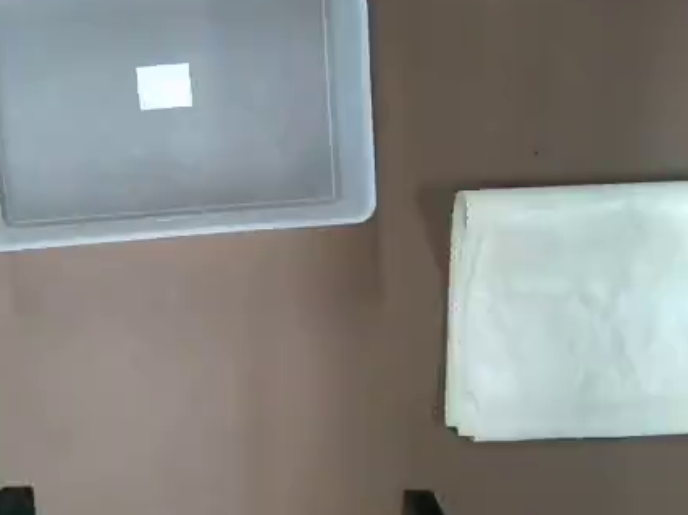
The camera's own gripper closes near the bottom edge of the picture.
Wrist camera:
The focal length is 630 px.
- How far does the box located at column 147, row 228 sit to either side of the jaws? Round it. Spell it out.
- Eight centimetres to the left
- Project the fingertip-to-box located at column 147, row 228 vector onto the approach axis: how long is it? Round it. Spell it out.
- Thirty-four centimetres
